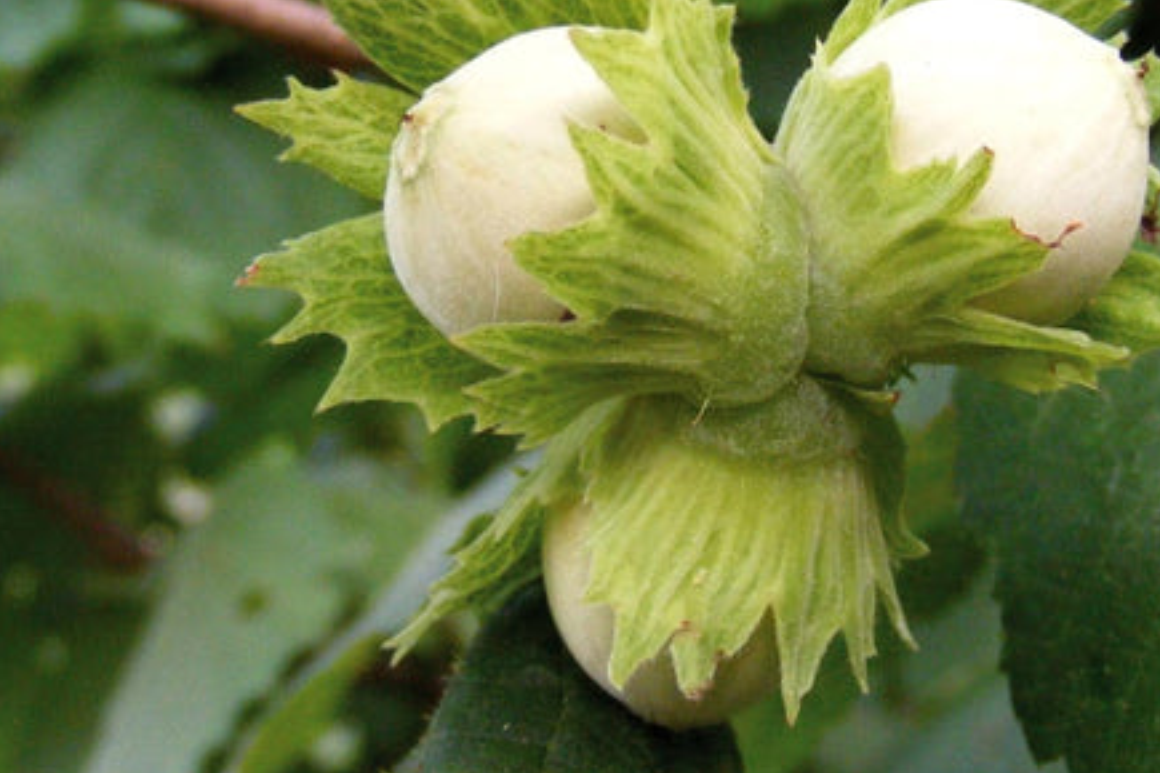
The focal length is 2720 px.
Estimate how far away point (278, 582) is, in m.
0.264
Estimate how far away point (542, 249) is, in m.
0.124
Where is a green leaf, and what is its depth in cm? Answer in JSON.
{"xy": [300, 718], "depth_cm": 18.8}
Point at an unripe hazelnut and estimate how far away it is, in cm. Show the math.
Position in the image: (1025, 131)
Edge pixels: (924, 1), (1121, 262)
Span in the image = √((1121 - 924)² + (262 - 1)²) = 327 px
Actual span ≈ 1.5 cm
Depth = focal length · actual span / span in the image = 2720 · 1.5 / 327 = 12.5 cm
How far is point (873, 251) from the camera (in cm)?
12.8
